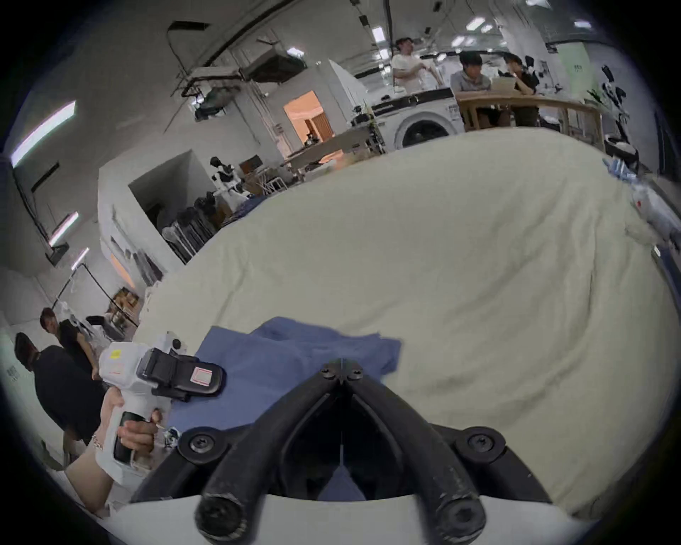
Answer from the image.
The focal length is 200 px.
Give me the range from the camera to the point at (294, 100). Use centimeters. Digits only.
465.2
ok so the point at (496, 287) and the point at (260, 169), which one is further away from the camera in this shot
point at (260, 169)
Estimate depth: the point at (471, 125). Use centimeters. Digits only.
99.9
